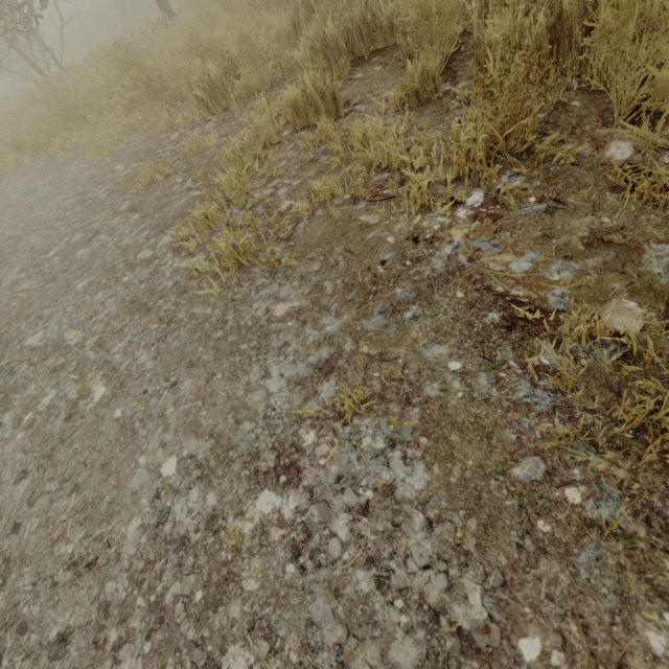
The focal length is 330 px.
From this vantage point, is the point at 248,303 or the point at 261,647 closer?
the point at 261,647

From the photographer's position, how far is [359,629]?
2.75ft

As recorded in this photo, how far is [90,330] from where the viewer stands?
2121 mm

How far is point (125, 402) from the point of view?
1.62m

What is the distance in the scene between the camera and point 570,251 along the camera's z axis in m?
1.27

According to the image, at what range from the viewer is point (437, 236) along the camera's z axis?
1563mm

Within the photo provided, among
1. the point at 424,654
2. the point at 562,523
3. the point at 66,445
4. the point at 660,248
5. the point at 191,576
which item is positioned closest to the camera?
the point at 424,654

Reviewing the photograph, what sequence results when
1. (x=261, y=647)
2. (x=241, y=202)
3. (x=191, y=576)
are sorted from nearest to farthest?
(x=261, y=647), (x=191, y=576), (x=241, y=202)

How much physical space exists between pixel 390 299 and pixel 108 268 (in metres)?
2.32

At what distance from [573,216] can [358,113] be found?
1.89 metres

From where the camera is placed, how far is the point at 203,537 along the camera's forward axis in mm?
1106

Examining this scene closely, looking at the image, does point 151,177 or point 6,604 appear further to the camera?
point 151,177

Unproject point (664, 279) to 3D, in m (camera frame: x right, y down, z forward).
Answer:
(1.08, -0.18, 1.09)

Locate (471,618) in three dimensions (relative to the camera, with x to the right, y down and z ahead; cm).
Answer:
(32, 66, 78)

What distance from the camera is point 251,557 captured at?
1.02 m

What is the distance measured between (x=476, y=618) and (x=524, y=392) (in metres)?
0.60

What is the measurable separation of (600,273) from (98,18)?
2557 centimetres

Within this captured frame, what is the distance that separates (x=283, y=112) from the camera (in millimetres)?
3082

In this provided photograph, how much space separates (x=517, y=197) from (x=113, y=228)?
10.6 ft

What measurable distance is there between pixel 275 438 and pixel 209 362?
1.88ft

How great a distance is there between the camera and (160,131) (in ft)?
15.0

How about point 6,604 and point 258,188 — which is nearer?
point 6,604

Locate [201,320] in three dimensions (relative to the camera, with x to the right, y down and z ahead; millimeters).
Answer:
(-716, -76, 1798)
